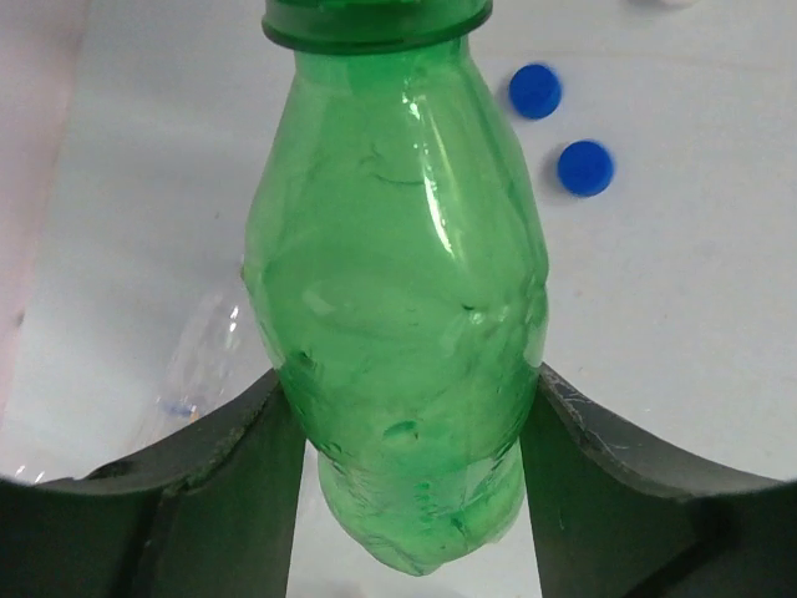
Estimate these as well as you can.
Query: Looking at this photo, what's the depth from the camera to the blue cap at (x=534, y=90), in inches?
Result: 12.2 inches
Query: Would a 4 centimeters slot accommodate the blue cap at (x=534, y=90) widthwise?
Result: Yes
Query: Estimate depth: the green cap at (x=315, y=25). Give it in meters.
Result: 0.067 meters
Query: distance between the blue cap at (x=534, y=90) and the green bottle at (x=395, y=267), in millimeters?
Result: 266 millimeters
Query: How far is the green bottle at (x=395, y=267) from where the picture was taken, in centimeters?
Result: 8.0 centimeters
